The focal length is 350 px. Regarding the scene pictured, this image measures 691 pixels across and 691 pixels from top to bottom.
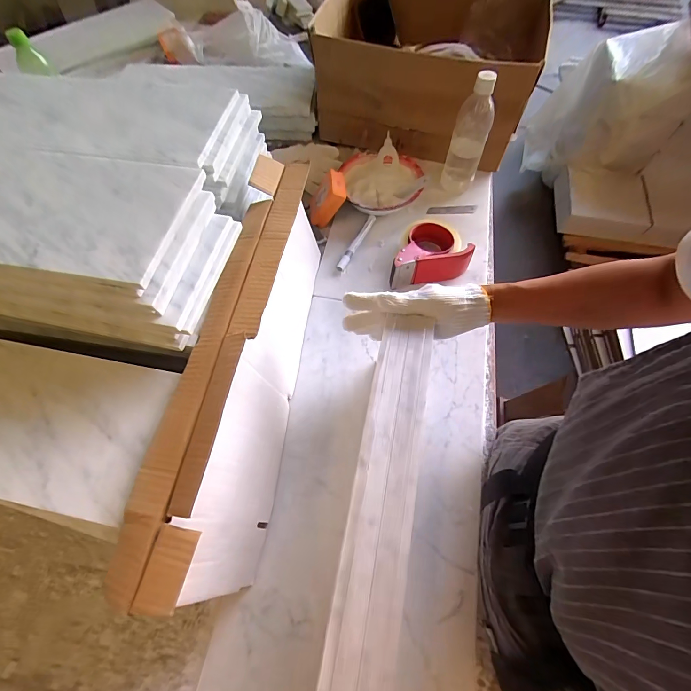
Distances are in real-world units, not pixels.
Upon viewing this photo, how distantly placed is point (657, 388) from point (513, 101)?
2.034 ft

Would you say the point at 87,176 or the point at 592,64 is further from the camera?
the point at 592,64

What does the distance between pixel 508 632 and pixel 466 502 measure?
0.547 ft

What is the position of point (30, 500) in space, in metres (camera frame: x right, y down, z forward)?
(-0.297, 0.146, 0.334)

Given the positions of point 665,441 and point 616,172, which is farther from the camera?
point 616,172

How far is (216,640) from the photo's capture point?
0.416 m

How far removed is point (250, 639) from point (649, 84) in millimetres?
1803

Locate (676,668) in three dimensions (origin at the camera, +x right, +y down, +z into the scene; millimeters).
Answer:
(148, 144, 158)

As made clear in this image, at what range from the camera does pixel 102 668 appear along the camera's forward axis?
41.5 cm

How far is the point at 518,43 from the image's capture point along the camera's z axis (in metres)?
0.734

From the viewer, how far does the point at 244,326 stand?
39.6cm

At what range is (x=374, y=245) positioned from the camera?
706 millimetres

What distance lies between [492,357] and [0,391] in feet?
2.160

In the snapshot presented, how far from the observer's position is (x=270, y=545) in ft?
1.509

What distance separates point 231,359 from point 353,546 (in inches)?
8.48

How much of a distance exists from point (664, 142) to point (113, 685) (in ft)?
6.542

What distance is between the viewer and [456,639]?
1.366 ft

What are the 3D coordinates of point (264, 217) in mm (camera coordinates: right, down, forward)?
(-113, -180, 498)

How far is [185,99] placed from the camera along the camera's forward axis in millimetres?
524

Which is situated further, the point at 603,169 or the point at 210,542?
the point at 603,169

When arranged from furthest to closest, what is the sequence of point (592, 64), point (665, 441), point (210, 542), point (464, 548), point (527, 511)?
point (592, 64)
point (464, 548)
point (210, 542)
point (527, 511)
point (665, 441)

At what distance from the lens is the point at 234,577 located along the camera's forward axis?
1.342 ft

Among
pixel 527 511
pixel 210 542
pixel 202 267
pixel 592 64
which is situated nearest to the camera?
pixel 527 511
